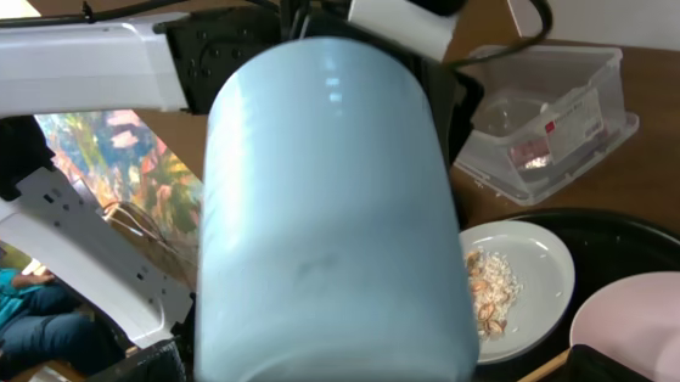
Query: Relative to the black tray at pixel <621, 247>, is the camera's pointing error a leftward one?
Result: Yes.
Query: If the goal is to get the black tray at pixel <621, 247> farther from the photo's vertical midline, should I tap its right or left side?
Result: Left.
